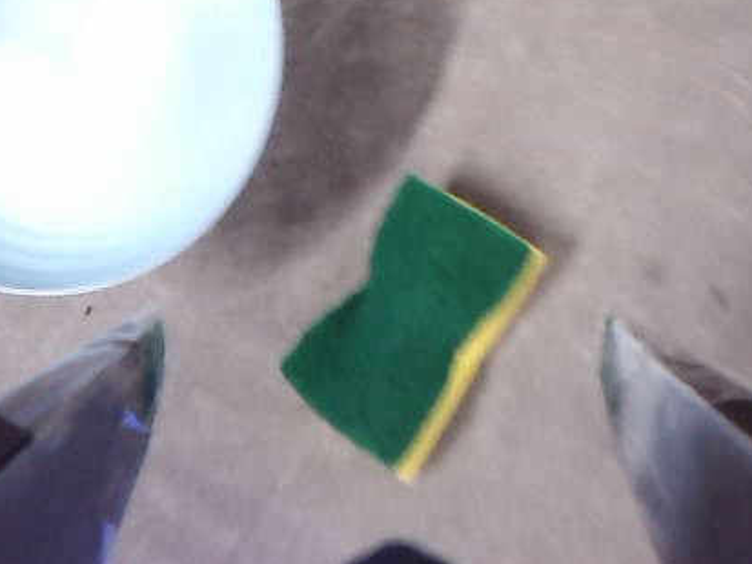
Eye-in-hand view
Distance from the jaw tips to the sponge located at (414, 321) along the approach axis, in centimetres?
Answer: 15.6 cm along the approach axis.
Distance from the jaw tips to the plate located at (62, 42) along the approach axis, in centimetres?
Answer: 20.0 cm along the approach axis.
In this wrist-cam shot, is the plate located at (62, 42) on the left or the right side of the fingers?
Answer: From what I can see, left.
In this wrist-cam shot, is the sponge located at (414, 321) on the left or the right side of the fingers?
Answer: My answer: right.
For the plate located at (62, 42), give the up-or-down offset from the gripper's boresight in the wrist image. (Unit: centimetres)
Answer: It's 0.5 cm up.
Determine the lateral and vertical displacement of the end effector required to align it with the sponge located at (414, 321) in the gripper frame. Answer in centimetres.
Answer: It's 1.2 cm right and 9.2 cm down in the gripper's frame.
